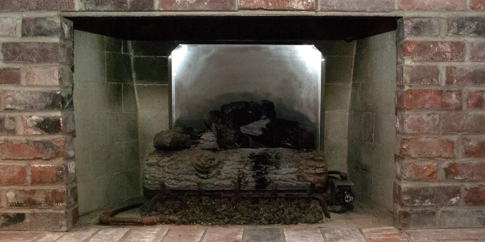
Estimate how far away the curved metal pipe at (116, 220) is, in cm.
255.5
